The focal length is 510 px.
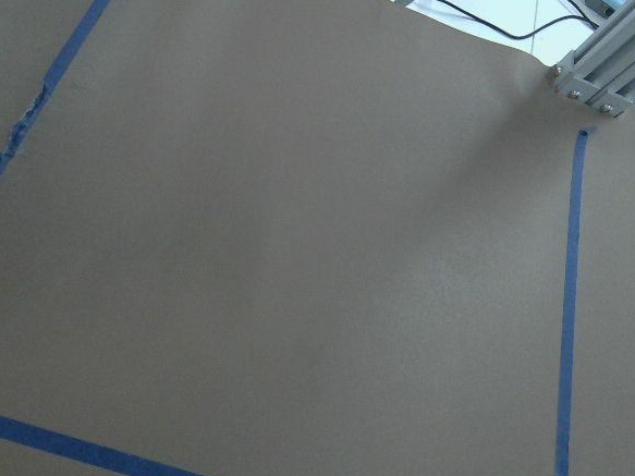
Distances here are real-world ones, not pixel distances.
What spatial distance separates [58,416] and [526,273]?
317 millimetres

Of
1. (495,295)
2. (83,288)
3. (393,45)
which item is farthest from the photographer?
(393,45)

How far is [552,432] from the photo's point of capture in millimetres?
331

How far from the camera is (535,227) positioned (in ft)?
1.28

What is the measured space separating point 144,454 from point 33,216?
0.15 metres

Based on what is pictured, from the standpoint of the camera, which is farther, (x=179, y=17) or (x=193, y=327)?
(x=179, y=17)

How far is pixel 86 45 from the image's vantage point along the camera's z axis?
1.155 ft

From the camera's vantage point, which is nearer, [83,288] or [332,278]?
[83,288]

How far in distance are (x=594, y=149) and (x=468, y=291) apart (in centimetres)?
19.2

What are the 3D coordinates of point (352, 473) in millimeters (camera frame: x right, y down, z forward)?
(20, 134, 289)

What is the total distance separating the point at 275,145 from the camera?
0.36m

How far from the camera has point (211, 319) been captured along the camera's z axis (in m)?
0.30

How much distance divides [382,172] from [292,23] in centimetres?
14.4

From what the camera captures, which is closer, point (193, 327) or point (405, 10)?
point (193, 327)

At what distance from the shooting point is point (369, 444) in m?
0.30

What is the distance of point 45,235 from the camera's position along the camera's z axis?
29.8 centimetres

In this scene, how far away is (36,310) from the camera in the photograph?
282 millimetres

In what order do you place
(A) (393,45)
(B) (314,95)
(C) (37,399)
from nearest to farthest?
(C) (37,399) → (B) (314,95) → (A) (393,45)

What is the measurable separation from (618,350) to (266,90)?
0.32 metres

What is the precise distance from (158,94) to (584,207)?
1.116 ft

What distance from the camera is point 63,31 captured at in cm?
35.2

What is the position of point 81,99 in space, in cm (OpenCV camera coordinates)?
(-15.7, -9.2, 33.6)

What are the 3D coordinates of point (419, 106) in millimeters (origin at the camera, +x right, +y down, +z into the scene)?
(82, -106, 407)
